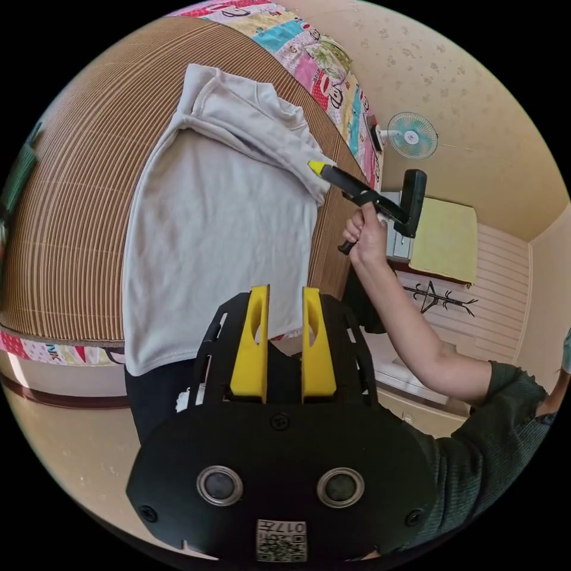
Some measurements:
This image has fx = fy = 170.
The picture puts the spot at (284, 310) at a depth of 487 mm.
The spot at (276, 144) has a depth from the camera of 290 mm.
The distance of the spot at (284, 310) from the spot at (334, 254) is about 344 mm.
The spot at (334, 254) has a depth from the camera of 669 mm.
